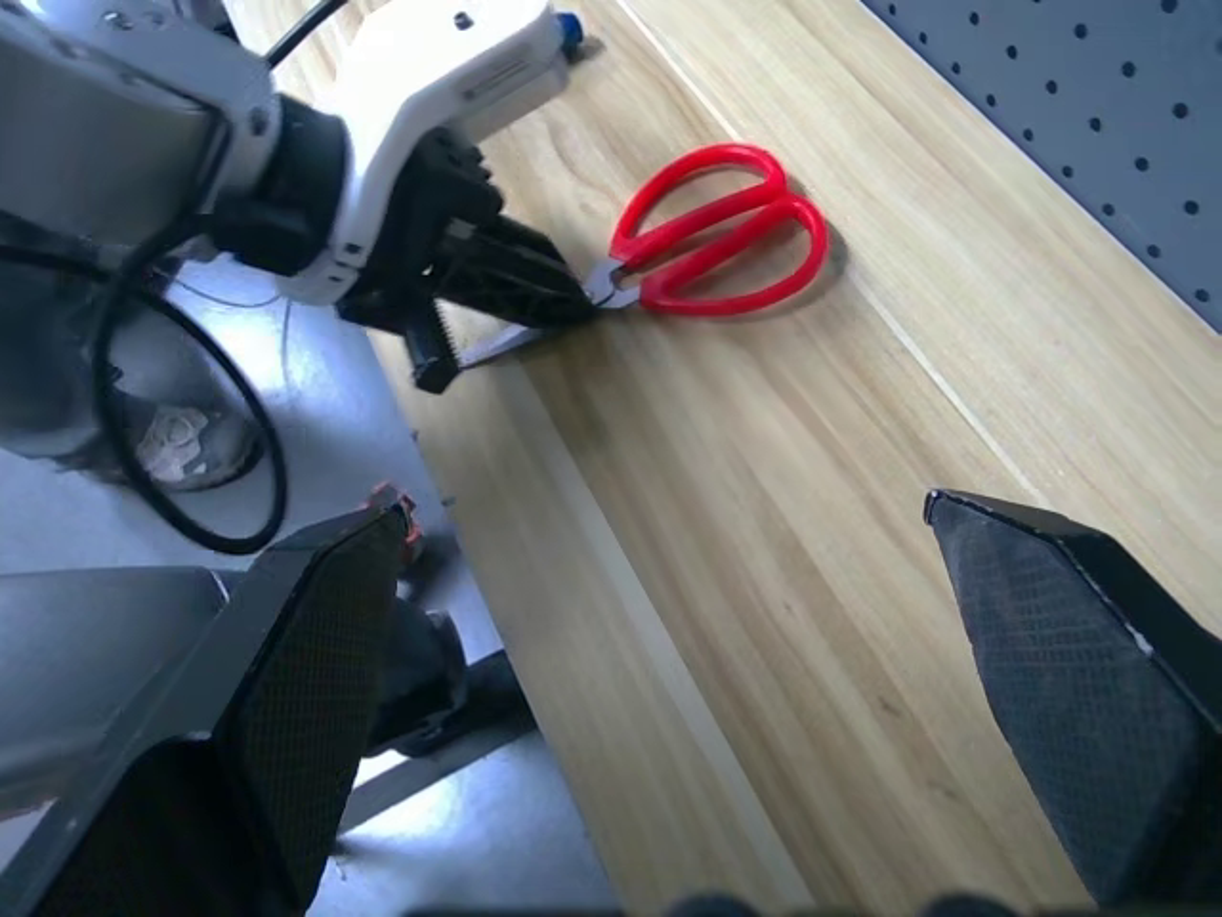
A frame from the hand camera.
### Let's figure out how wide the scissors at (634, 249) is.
89 millimetres.

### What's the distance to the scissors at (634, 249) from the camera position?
319 millimetres.

